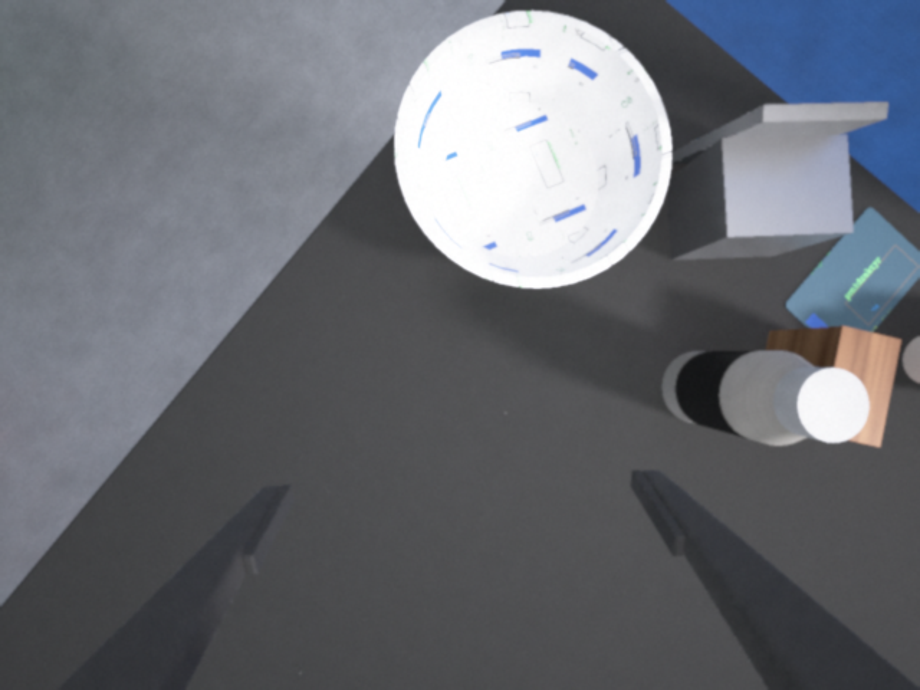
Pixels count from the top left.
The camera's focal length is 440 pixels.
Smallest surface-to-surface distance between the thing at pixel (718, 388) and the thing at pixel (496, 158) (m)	0.074
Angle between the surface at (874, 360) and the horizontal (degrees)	0
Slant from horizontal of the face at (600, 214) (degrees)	60
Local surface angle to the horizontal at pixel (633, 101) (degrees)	67
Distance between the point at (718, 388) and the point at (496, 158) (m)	0.176
